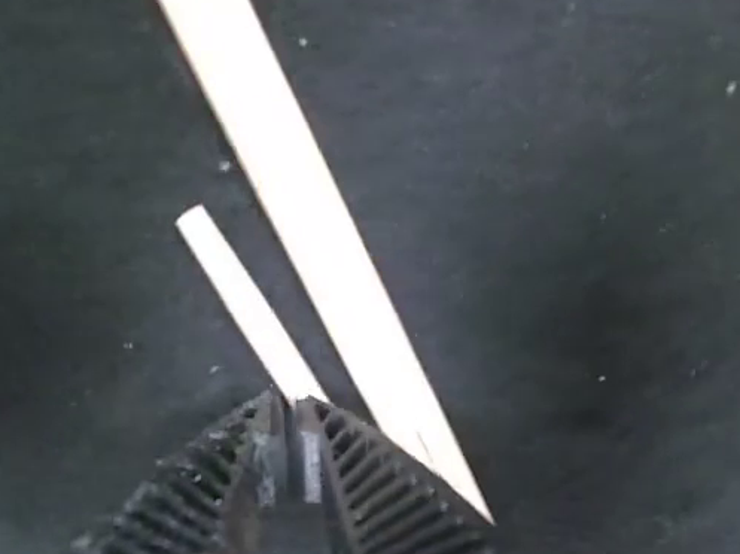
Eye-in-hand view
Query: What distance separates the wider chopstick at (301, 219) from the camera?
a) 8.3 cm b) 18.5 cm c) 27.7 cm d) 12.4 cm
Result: d)
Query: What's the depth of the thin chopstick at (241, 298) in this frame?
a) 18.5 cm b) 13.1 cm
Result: b)
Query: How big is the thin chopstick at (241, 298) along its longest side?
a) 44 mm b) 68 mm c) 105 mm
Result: a)
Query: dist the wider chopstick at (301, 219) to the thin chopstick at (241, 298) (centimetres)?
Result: 2.0 cm
